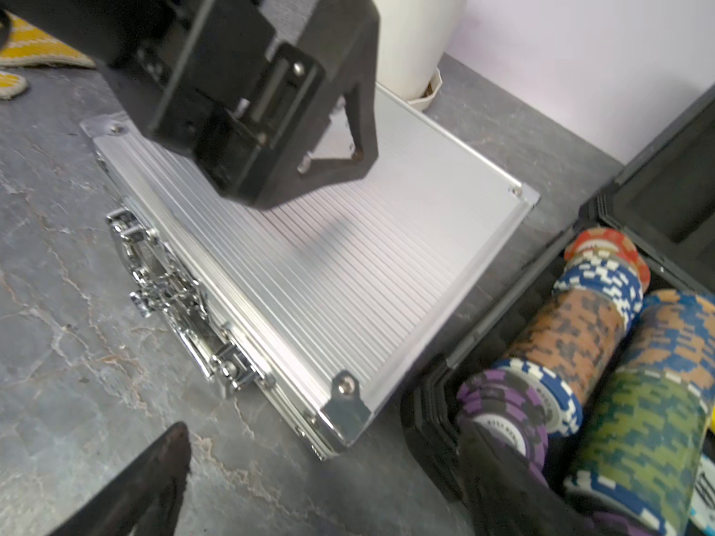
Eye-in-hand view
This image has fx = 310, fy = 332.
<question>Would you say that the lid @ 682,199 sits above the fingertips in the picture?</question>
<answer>Yes.</answer>
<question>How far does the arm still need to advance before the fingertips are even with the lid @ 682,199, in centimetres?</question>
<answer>14.7 centimetres.</answer>
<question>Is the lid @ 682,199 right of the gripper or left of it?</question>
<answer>Right.</answer>
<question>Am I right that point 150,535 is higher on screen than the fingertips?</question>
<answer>No.</answer>
